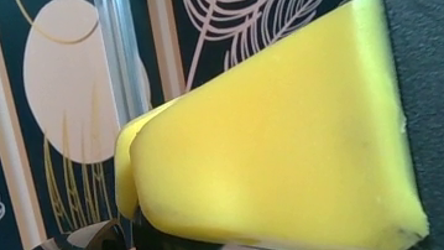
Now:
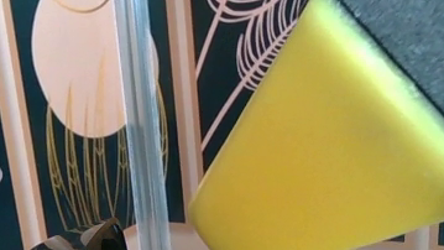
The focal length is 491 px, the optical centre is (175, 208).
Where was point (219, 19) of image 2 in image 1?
[204, 38]
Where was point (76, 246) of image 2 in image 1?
on the gripper
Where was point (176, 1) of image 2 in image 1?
[161, 24]
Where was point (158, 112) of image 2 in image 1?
hidden
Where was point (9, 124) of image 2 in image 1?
[7, 159]
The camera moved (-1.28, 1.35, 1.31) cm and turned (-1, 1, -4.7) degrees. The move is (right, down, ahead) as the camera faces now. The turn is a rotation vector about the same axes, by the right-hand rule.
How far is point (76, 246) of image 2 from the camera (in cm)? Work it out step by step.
Match in image 1: it moves with the camera, so can't triangulate
Depth ~ 8.0 cm
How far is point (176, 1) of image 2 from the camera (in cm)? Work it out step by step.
Match in image 1: (161, 24)
Lens distortion: small
Without the rotation = (161, 24) rotated by (1, -1, 4.7) degrees = (168, 13)
Parallax in y = 13 - 1 = 12 px
Pixels from centre = 13 - 208 = -195 px
Depth = (focal length * move down - pixels from centre * move ahead) / parallax = (491 * 1.35 - (-195) * 1.31) / 12 = (662.85 - (-255.45)) / 12 = 918.3 / 12 = 76.5 cm
